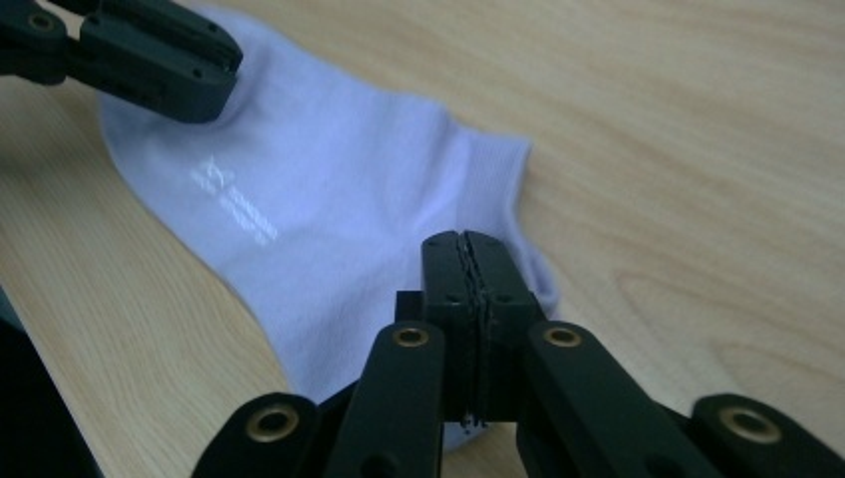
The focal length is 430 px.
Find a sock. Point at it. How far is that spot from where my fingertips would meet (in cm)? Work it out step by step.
Where the fingertips would meet: at (456, 263), depth ≈ 11.2 cm
Sock: at (303, 190), depth ≈ 13.3 cm
Forward = object depth - fingertip depth = 13.3 - 11.2 = 2.1 cm
Right of the fingertips ≈ -4.5 cm
Down from the fingertips ≈ -2.1 cm
Distance = sqrt(forward^2 + right^2 + down^2) = sqrt(2.1^2 + (-4.5)^2 + (-2.1)^2) = 5.4 cm
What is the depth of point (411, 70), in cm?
16.4
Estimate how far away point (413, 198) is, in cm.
11.4
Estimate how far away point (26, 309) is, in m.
0.144
